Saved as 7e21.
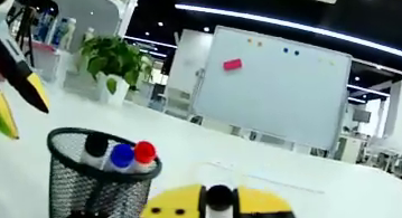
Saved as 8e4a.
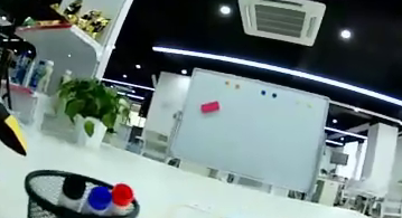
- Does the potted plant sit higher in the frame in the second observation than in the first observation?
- no
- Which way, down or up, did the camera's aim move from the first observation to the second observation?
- up
